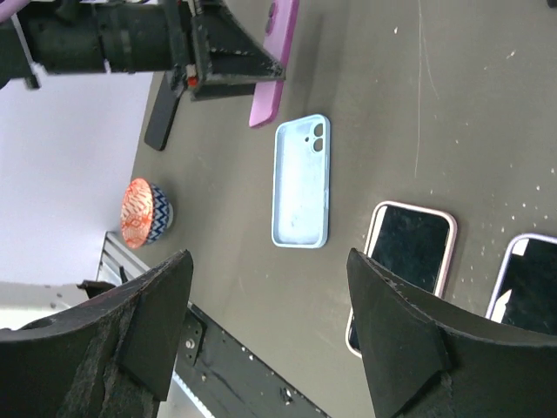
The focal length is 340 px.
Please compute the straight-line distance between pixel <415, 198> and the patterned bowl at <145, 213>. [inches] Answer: 16.3
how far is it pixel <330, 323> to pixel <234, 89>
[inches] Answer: 10.9
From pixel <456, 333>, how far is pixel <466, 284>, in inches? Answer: 9.8
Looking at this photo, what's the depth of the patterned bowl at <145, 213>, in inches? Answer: 21.7
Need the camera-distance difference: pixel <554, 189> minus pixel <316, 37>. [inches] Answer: -6.4
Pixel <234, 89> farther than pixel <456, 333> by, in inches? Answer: 12.4
